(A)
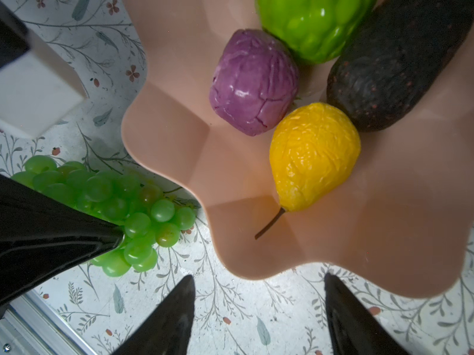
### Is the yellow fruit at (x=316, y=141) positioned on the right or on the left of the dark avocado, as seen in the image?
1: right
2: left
2

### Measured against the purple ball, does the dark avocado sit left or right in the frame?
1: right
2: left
1

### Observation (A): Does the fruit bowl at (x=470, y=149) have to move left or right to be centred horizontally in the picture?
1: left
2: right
1

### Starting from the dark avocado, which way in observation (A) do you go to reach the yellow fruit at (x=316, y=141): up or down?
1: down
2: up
1

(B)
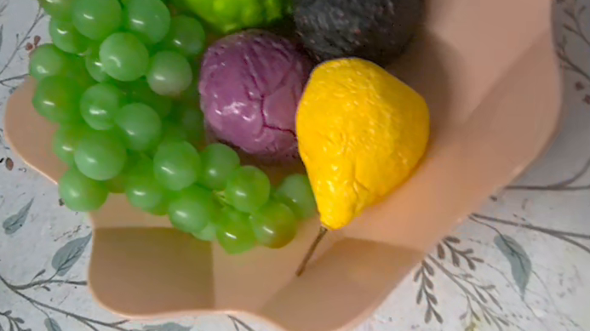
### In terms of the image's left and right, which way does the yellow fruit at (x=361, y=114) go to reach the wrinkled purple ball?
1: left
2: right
1

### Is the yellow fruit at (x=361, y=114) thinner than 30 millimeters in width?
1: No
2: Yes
1

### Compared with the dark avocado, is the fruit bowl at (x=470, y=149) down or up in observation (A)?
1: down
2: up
1

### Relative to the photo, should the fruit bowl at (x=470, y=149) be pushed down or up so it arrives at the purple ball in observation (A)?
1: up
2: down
1

